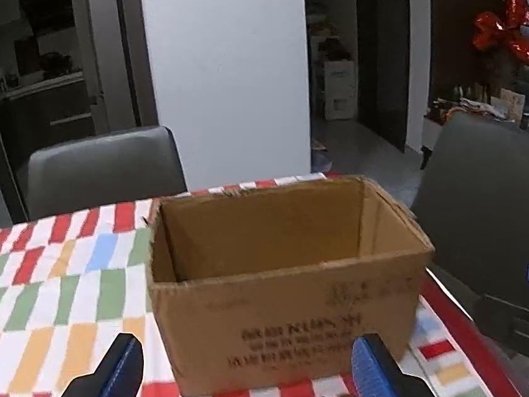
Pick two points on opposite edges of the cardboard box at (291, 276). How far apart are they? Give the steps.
Physical span: about 19.9 cm
Opposite edges: (279, 186), (306, 378)
Apparent span = sqrt((306 - 279)^2 + (378 - 186)^2) = 194 px
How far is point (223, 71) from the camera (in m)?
1.336
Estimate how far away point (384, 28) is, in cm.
267.9
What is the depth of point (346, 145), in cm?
300.1
